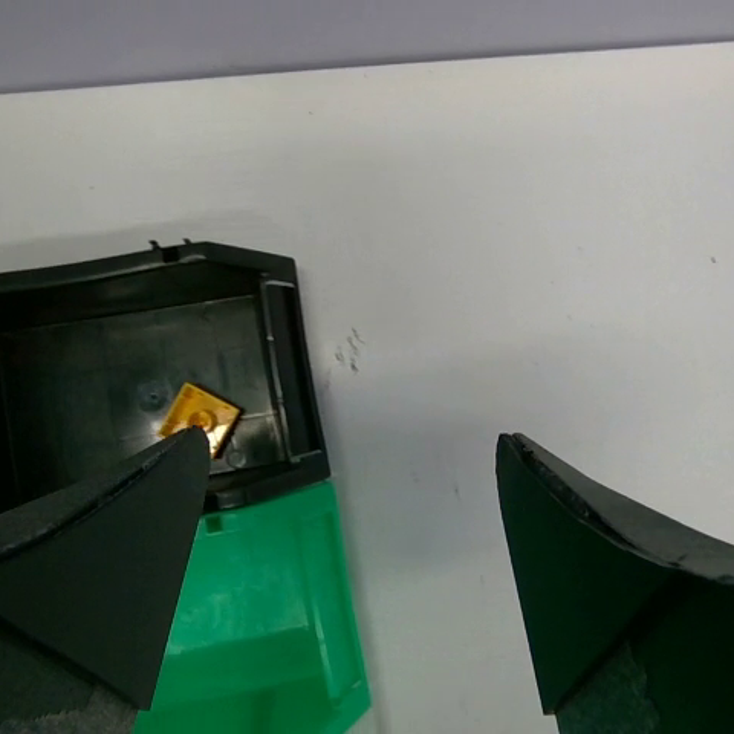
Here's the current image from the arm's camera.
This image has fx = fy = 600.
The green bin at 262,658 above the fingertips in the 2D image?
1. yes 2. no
2
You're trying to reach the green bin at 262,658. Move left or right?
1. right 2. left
2
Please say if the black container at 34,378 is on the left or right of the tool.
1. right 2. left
2
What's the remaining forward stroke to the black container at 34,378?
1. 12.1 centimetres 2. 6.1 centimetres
1
